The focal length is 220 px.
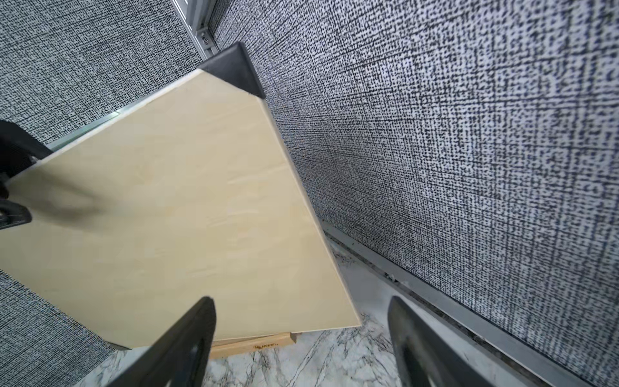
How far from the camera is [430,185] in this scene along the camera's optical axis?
0.230 m

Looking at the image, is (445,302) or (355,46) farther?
(445,302)

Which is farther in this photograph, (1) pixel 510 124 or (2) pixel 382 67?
(2) pixel 382 67

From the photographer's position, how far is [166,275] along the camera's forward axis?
21.7 cm

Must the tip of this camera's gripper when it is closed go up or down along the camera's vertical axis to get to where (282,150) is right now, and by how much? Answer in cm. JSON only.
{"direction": "up", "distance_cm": 7.2}

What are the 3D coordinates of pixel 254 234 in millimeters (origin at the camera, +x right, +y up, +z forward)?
(-39, -36, 177)

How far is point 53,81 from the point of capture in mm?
424

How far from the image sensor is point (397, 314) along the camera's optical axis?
9.3cm

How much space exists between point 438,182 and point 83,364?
84.8 cm

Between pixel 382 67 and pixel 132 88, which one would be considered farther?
pixel 132 88

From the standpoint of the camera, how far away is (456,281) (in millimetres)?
262

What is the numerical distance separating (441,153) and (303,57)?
208mm

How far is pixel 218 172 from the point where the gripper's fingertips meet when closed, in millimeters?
101

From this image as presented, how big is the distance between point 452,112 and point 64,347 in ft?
2.836

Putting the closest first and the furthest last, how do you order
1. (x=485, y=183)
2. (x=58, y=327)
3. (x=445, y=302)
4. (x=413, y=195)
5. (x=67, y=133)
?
(x=485, y=183) → (x=413, y=195) → (x=445, y=302) → (x=67, y=133) → (x=58, y=327)

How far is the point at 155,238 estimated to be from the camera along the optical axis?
19.1 centimetres

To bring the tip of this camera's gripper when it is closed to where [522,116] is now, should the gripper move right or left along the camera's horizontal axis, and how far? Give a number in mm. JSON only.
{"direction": "right", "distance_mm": 145}

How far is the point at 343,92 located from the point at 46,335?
2.600 feet

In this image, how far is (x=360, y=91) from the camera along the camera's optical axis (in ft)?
0.809

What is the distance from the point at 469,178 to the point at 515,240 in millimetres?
60

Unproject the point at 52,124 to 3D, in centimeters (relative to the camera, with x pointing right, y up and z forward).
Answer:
(-50.5, 12.0, 43.7)

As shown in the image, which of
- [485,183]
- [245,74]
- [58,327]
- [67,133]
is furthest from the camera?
[58,327]

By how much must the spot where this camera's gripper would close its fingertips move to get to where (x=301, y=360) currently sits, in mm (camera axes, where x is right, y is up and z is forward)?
(-1, -186, 222)

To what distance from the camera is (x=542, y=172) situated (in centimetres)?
14.7

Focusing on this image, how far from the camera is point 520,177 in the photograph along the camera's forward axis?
160 mm

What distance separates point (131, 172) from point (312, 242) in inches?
5.64

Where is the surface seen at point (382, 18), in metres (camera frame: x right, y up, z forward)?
(0.069, 0.134, 0.184)
